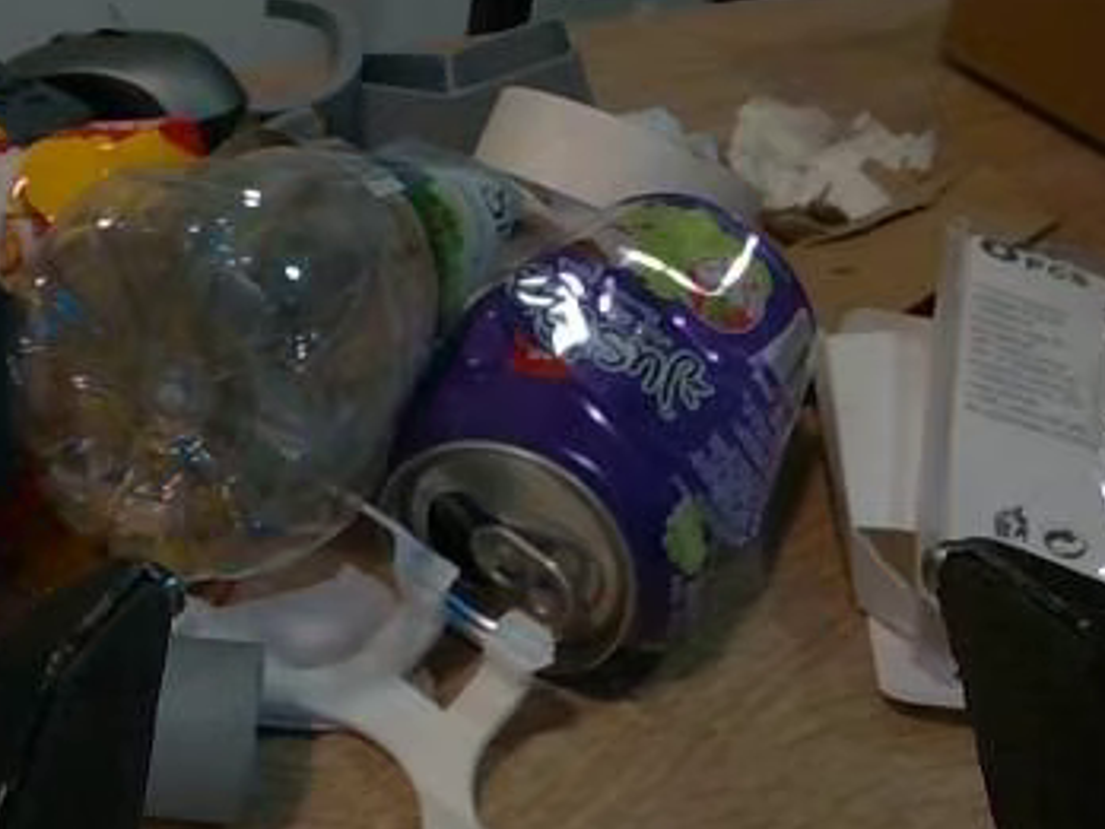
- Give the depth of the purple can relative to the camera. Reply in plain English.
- The photo places the purple can at a depth of 22.7 cm.
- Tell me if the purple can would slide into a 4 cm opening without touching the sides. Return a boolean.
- false
